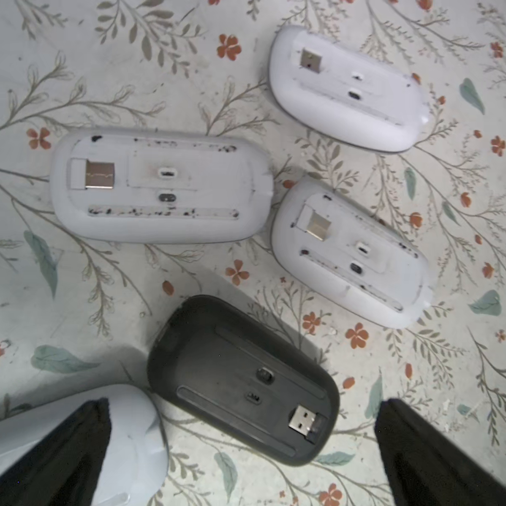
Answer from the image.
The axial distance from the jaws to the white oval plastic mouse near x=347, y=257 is 8.5 cm.
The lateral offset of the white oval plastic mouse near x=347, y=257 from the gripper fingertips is 6.4 cm right.
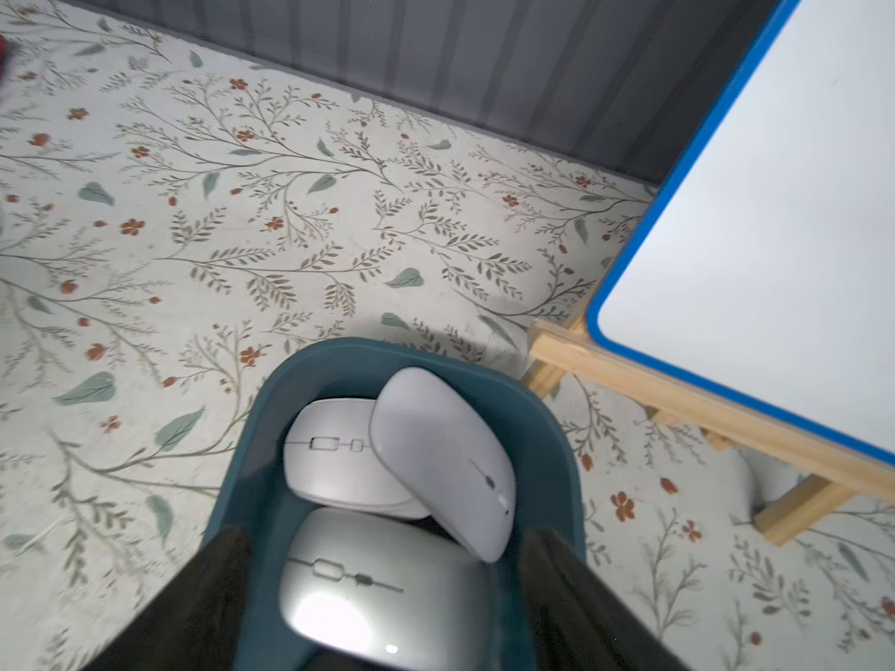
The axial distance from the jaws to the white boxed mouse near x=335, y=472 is 9.9 cm.
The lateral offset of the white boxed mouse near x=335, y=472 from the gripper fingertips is 3.2 cm left.
